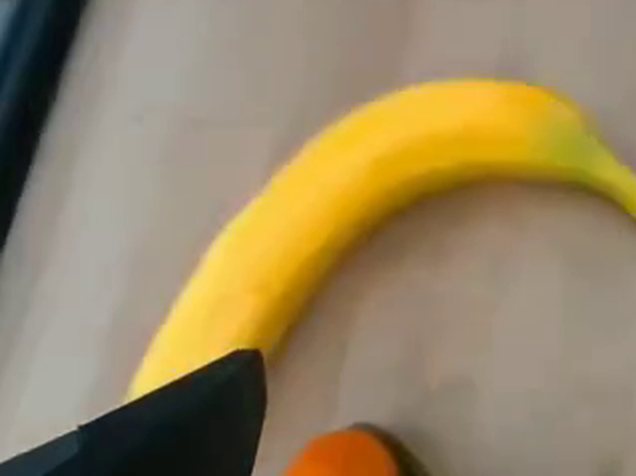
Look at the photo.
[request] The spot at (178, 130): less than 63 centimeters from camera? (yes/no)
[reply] yes
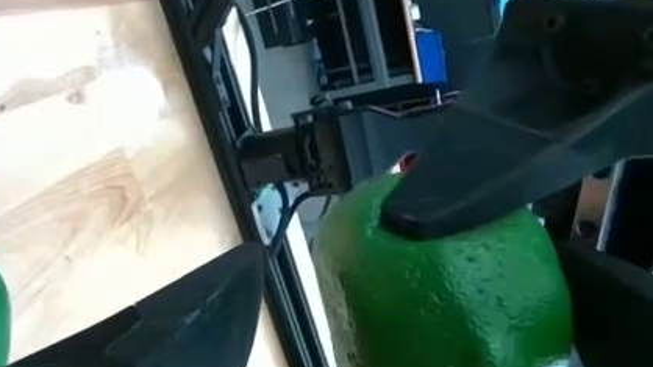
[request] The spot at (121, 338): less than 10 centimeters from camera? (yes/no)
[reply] yes
